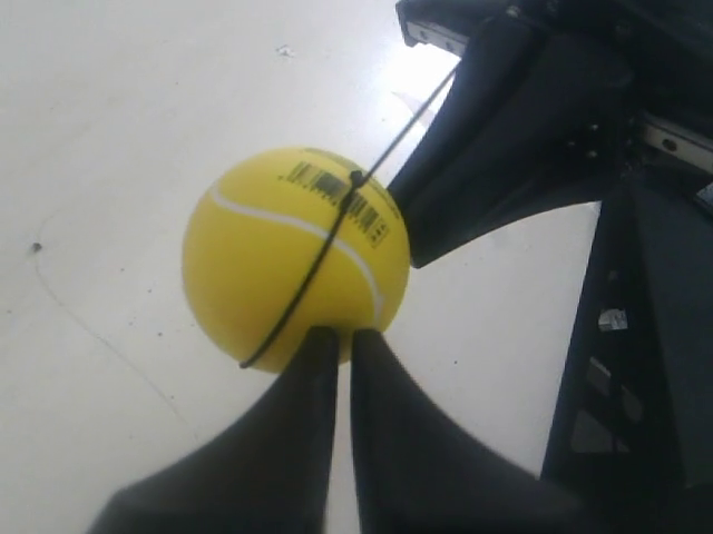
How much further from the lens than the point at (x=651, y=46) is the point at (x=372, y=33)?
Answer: Approximately 24 centimeters.
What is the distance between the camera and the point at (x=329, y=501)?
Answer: Approximately 19 centimeters.
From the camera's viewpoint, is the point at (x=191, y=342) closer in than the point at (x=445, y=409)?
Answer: Yes.
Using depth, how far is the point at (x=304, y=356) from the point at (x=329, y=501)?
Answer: Approximately 11 centimeters.
